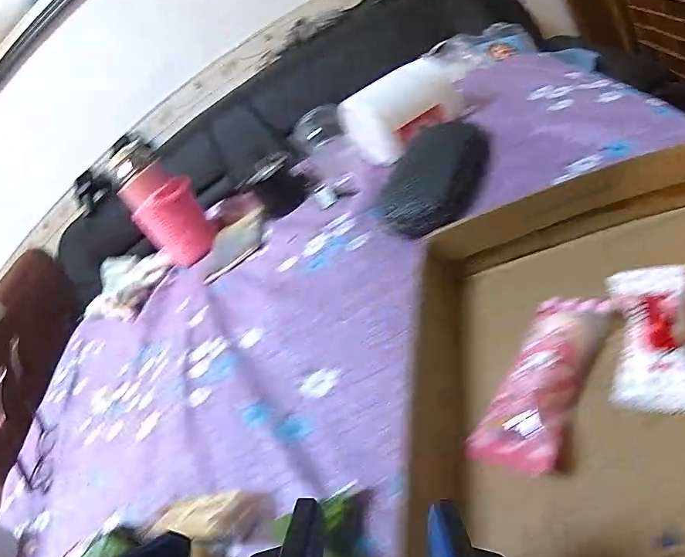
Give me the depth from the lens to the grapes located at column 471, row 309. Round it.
This photo doesn't show any grapes.

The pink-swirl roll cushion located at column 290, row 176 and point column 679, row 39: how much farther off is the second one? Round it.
The camera can't see the pink-swirl roll cushion from here.

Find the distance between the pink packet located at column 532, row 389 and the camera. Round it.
It's about 18cm away.

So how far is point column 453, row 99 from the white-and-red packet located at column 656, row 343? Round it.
My estimate is 37cm.

